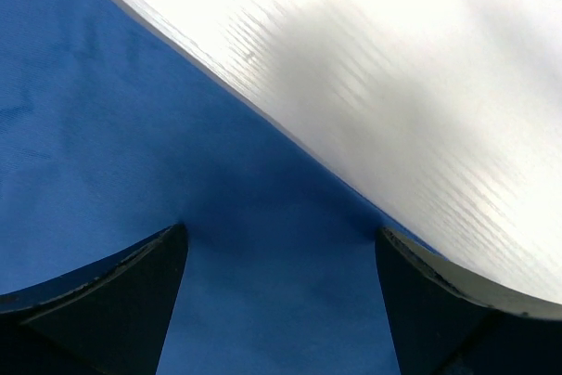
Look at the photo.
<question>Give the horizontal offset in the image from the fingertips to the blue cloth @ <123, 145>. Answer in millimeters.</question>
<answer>left: 61</answer>
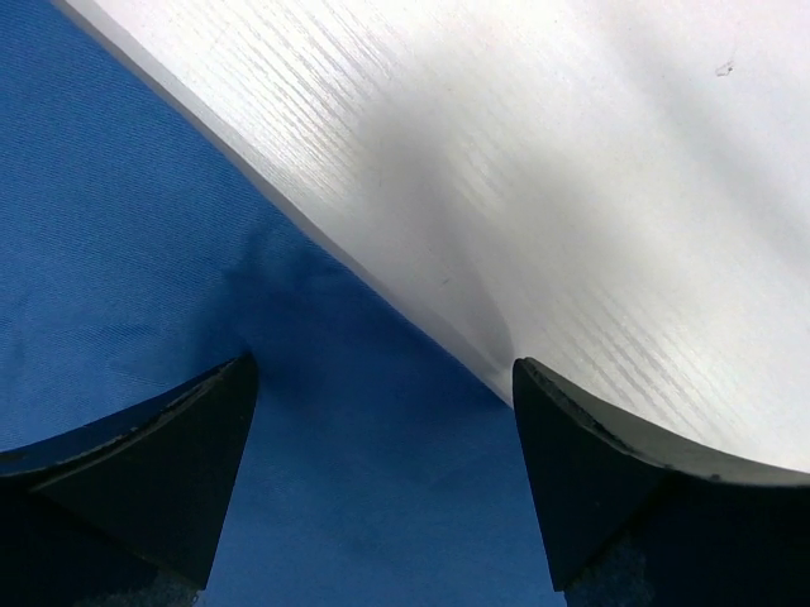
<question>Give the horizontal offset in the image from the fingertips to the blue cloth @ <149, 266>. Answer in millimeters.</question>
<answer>left: 67</answer>
